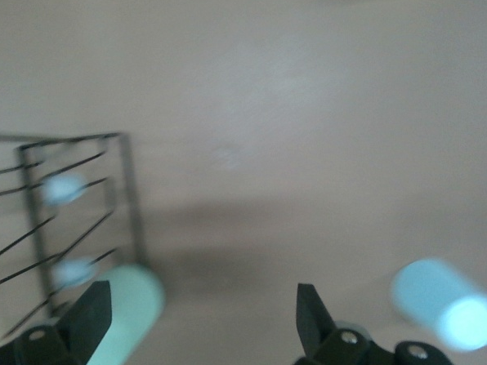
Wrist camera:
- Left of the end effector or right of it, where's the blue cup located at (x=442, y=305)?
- Right
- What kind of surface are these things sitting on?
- They are on a plain, smooth, slightly shiny greyish-beige surface.
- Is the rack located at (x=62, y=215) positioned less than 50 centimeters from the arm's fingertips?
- Yep
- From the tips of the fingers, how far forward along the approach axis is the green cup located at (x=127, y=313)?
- Around 14.5 centimeters
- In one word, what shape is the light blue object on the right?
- Cylindrical
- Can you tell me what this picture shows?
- A blurry view past dark gripper fingers shows a black wire rack and some pale blue and mint-coloured objects on a plain greyish surface.
